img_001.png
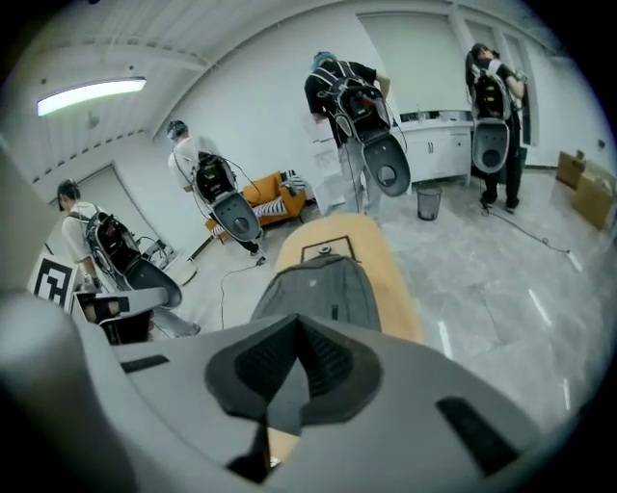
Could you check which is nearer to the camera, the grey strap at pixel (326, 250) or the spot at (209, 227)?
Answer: the grey strap at pixel (326, 250)
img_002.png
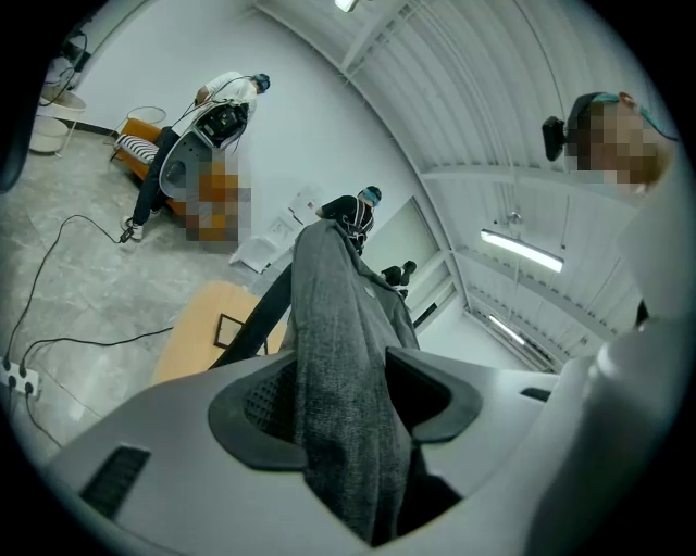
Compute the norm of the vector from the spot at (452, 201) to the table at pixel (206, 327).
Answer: 290.5 cm
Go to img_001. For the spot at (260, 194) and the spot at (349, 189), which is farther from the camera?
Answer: the spot at (260, 194)
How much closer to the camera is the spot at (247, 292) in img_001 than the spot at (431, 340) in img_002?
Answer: 297.1 cm
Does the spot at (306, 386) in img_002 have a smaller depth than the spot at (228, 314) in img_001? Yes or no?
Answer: yes
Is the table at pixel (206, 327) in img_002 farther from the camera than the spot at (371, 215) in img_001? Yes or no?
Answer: no
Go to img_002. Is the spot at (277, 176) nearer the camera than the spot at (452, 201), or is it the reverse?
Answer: the spot at (277, 176)
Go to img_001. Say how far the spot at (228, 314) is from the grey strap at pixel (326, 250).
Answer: 104.2 cm
